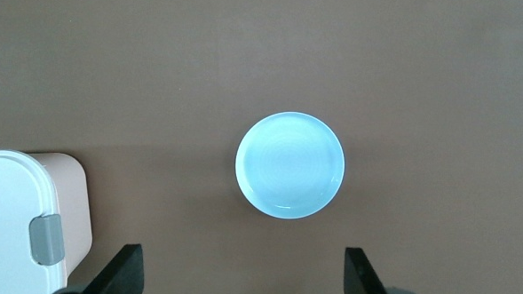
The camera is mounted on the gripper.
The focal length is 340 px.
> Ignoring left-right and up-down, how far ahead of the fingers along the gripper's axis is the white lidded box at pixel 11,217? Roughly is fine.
27 cm
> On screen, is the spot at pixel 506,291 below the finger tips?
yes
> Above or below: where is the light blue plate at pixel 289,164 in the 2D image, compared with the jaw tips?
above
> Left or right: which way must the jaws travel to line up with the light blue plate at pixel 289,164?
right
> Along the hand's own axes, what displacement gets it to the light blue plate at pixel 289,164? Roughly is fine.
5 cm to the right / 5 cm down / 43 cm forward
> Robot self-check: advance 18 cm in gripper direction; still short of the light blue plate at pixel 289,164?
yes
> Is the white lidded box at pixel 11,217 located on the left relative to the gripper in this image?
yes
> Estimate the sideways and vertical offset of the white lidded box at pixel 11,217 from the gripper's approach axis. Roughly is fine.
32 cm to the left / 8 cm down
